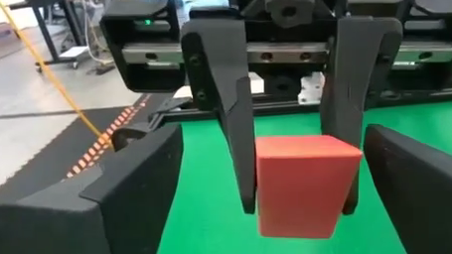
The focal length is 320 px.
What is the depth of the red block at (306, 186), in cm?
10.2
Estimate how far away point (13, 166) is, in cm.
220.3
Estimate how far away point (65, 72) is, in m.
4.009
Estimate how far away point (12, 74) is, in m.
4.197
